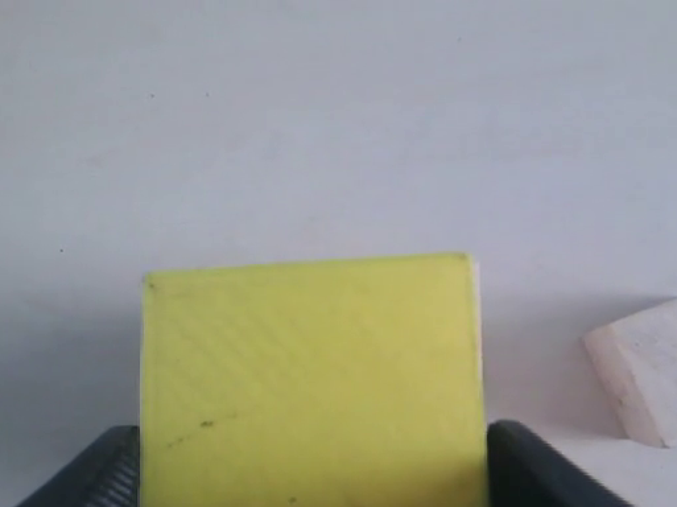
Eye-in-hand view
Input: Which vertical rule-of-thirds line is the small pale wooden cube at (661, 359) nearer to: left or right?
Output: right
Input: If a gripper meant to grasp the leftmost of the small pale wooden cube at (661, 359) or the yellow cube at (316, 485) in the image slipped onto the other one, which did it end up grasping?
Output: the small pale wooden cube
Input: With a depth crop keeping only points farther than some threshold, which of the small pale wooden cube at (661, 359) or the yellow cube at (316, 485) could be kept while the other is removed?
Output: the small pale wooden cube
